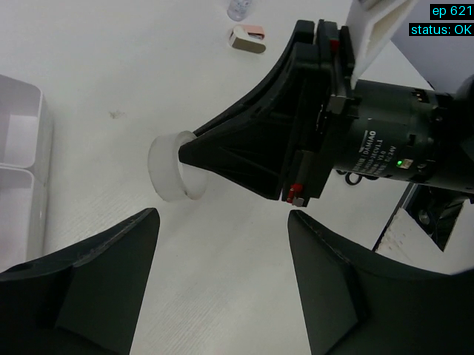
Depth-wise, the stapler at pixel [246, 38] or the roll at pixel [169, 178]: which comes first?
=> roll
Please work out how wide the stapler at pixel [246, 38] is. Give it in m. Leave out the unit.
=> 0.058
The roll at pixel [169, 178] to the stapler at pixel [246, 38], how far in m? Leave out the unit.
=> 0.379
